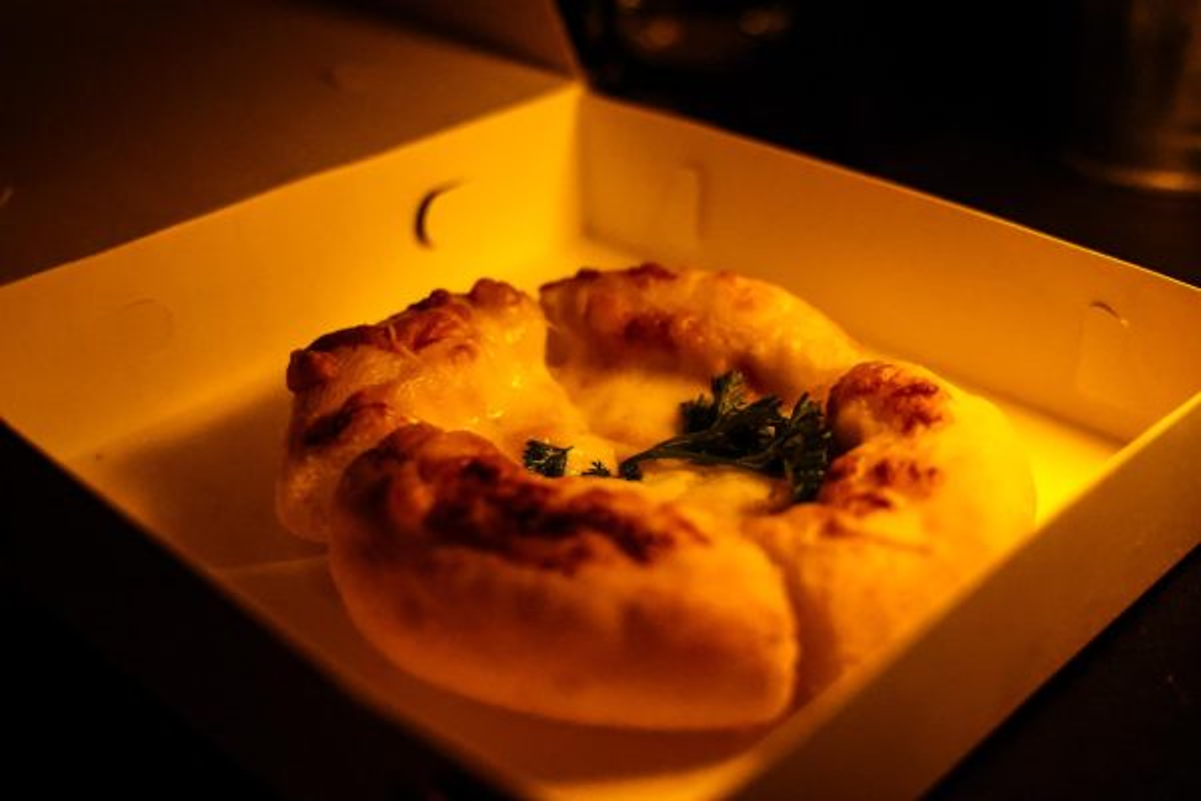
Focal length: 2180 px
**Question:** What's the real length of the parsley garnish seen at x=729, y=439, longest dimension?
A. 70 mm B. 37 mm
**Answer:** A.

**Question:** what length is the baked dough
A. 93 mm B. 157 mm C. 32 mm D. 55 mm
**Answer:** B.

